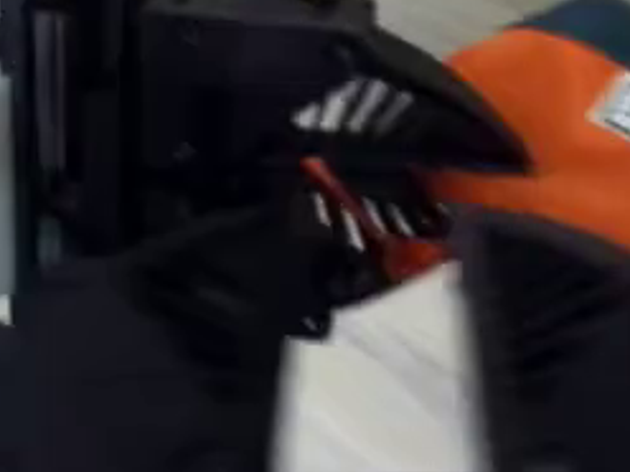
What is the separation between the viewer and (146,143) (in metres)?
0.222

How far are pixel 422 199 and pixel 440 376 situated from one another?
0.479ft

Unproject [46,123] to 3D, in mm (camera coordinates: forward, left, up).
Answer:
(209, 59, 25)

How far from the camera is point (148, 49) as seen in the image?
0.212 meters

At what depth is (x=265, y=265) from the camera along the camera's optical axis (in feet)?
0.550

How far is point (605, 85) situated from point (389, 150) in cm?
7.2

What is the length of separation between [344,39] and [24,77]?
0.233ft

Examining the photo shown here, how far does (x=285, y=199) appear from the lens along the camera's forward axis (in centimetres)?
23.4

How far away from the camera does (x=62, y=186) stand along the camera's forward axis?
217 millimetres

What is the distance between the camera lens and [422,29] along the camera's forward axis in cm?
33.6

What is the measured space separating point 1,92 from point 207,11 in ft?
0.158

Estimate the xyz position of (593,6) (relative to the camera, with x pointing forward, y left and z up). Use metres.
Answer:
(0.278, -0.086, 0.071)

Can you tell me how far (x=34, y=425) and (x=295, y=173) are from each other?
4.62 inches

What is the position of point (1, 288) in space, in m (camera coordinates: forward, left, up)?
(0.224, 0.073, -0.012)

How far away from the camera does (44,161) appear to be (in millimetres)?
213

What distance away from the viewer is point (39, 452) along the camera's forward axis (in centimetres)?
12.1

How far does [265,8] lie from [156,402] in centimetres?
11.5

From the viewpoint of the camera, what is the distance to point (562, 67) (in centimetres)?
26.5
